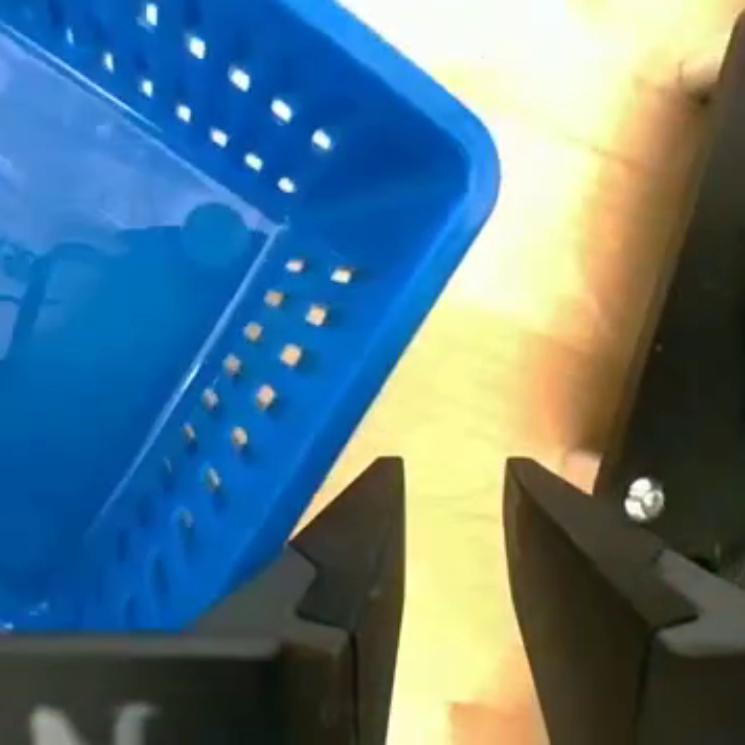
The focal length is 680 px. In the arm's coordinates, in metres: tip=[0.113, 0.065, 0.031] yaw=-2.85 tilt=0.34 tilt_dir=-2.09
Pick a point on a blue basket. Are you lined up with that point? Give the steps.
Blue basket: at (42, 306)
Going straight down, the gripper lands at: (390, 425)
Offset right in the picture: about -0.071 m
Offset up in the picture: about 0.028 m
Picture right, in the arm's axes = (cos(yaw), sin(yaw)) = (cos(-2.85), sin(-2.85)) = (-0.958, -0.287)
Picture up, in the arm's axes = (-sin(yaw), cos(yaw)) = (0.287, -0.958)
Move = offset right * picture right + offset up * picture up = -0.071 * (-0.958, -0.287) + 0.028 * (0.287, -0.958) = (0.076, -0.006) m
Target = tip + move = (0.113, 0.065) + (0.076, -0.006) = (0.189, 0.059) m
Length of the move = sqrt(0.076^2 + (-0.006)^2) = 0.076 m
Lined up (within 0.02 m)? 0.076 >= 0.02, so no
